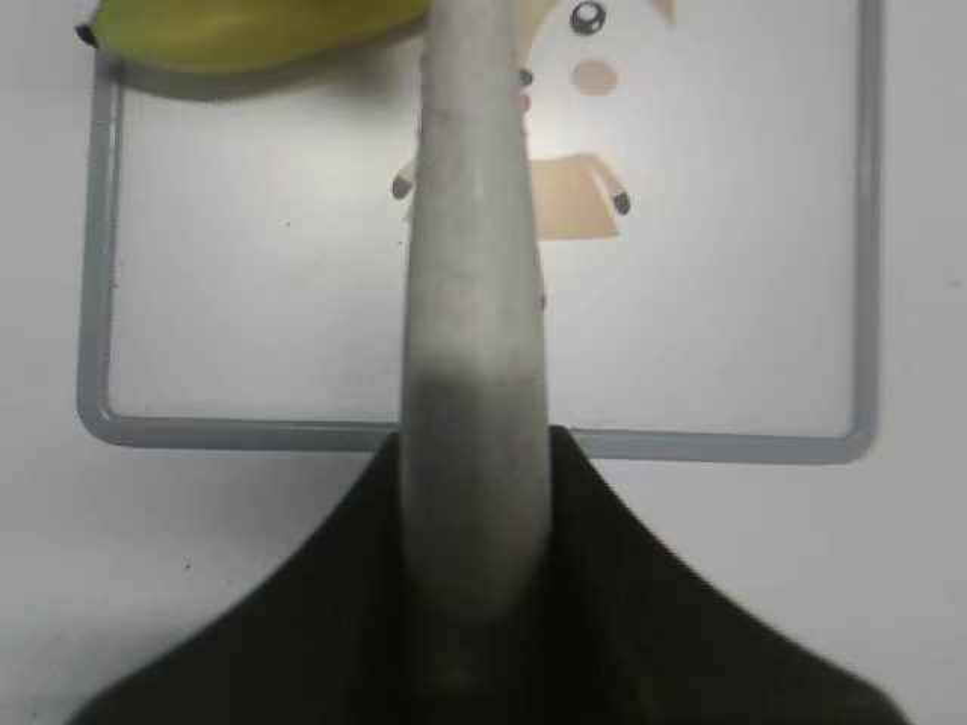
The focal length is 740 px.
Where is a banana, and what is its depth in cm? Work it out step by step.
Pixel: (197, 37)
Edges: (80, 37), (372, 37)
Size in the image = 372 - 80 = 292 px
Actual size ≈ 7.1 cm
Distance from the camera = focal length * actual size / size in the image = 740 * 7.1 / 292 = 18.0 cm
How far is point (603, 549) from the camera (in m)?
0.083
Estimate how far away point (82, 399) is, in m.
0.201
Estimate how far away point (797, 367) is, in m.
0.212
